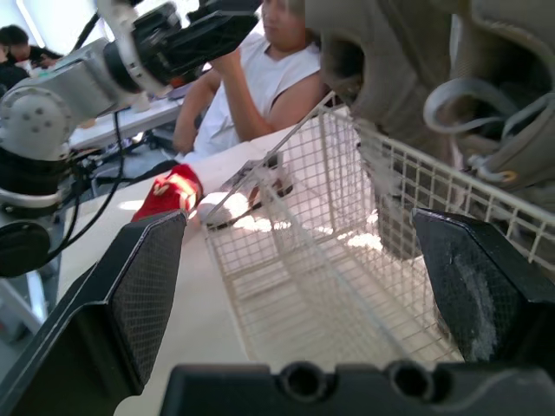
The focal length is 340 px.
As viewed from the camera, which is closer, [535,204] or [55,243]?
[535,204]

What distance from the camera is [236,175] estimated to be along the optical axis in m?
0.531

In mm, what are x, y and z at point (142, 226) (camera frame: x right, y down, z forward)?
(-30, 4, 77)

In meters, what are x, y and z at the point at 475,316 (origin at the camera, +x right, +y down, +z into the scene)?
(0.043, 0.023, 0.070)

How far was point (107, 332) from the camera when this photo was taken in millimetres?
61

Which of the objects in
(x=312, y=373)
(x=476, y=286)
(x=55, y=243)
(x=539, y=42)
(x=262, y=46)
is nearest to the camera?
(x=312, y=373)

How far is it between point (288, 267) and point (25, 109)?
0.295 metres

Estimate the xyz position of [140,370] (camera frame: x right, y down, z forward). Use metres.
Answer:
(-0.027, 0.033, 0.067)

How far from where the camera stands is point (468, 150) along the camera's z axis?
142 mm

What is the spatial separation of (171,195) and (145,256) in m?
0.467

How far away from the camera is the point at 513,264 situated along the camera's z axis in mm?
63

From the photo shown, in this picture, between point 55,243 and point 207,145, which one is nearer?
point 55,243

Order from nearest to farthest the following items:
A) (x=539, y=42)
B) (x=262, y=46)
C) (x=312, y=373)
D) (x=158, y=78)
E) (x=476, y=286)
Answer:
(x=312, y=373), (x=476, y=286), (x=539, y=42), (x=158, y=78), (x=262, y=46)

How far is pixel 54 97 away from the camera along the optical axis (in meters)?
0.268

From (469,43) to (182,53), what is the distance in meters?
0.198

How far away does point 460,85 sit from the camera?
12.7 cm

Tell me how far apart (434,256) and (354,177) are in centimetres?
27.6

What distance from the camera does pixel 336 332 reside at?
0.321 metres

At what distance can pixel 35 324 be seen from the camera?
3.641ft

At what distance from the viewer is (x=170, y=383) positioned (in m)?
0.045

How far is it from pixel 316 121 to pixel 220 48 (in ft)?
0.351

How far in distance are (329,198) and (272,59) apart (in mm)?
727

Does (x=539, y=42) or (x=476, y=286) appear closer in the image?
(x=476, y=286)
